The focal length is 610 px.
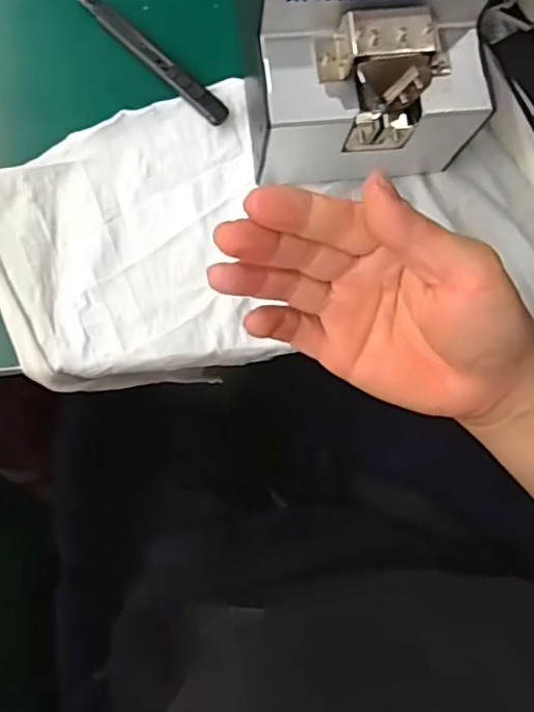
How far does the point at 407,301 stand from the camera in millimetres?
278

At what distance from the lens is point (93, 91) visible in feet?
2.120

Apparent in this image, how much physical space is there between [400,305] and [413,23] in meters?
0.149

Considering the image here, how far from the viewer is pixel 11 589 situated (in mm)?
941

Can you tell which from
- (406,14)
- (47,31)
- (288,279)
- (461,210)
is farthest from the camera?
(47,31)

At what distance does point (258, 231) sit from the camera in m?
0.246

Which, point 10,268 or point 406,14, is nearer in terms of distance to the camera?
point 406,14

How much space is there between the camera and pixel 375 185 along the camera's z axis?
243 millimetres

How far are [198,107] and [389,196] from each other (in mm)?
209

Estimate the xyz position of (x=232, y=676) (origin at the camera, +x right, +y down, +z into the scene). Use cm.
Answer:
(-1.6, 14.1, 28.1)

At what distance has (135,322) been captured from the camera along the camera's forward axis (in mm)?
378

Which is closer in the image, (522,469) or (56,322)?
(522,469)

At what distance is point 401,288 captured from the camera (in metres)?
0.278

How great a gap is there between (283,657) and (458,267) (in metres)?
0.188

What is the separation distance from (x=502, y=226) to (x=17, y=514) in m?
0.850

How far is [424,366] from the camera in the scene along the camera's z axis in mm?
288

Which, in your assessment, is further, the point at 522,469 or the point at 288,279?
the point at 522,469

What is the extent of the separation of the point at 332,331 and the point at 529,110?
239mm

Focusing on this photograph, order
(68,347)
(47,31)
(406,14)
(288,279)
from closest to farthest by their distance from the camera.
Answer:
(288,279), (406,14), (68,347), (47,31)

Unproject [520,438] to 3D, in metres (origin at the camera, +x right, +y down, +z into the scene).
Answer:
(0.122, 0.039, 0.311)

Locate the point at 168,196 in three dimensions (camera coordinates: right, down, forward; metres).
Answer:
(-0.066, -0.106, 0.394)

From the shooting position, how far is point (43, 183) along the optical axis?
1.251 feet

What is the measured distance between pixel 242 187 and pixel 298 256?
15.2 centimetres
